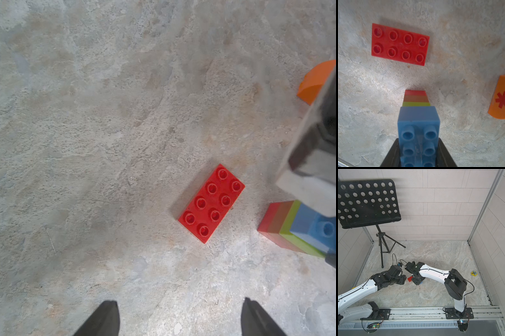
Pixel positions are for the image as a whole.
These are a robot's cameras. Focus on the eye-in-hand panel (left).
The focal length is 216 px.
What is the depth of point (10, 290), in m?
0.180
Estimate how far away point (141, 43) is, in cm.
21.8
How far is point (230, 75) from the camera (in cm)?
22.7
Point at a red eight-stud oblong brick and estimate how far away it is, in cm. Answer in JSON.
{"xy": [210, 203], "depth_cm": 19.2}
